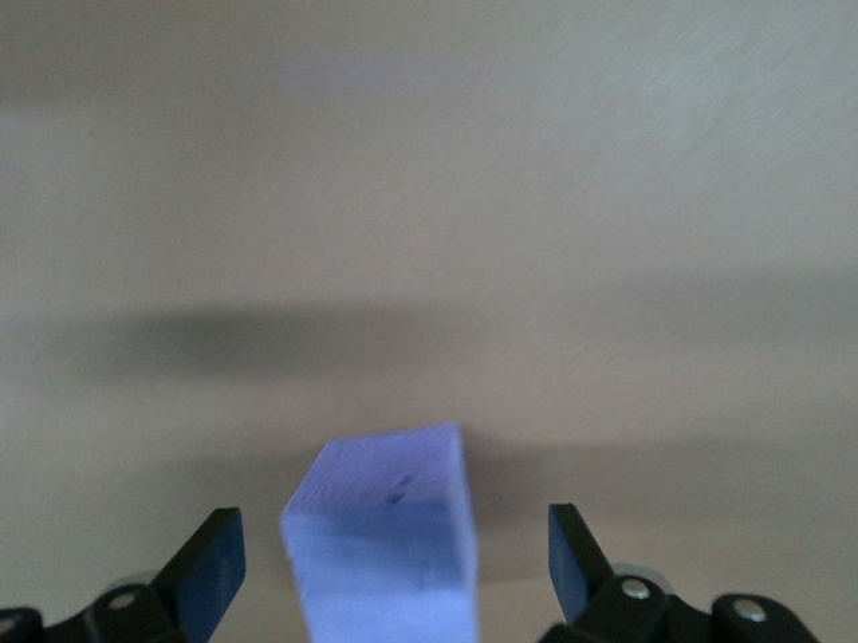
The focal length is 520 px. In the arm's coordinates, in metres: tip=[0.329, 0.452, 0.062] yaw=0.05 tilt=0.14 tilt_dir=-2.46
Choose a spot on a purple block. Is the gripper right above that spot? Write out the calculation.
Purple block: at (389, 536)
Spot straight below the gripper: (398, 512)
Error right in the picture ≈ -0.002 m
Error up in the picture ≈ -0.005 m
Picture right, in the arm's axes = (cos(yaw), sin(yaw)) = (cos(0.05), sin(0.05)) = (0.999, 0.050)
Picture up, in the arm's axes = (-sin(yaw), cos(yaw)) = (-0.050, 0.999)
Move = error right * picture right + error up * picture up = -0.002 * (0.999, 0.050) + (-0.005) * (-0.050, 0.999) = (-0.002, -0.005) m
New position = tip + move = (0.329, 0.452) + (-0.002, -0.005) = (0.327, 0.447) m
Distance to move = sqrt((-0.002)^2 + (-0.005)^2) = 0.005 m
Lined up (within 0.02 m)? 0.005 < 0.02, so yes
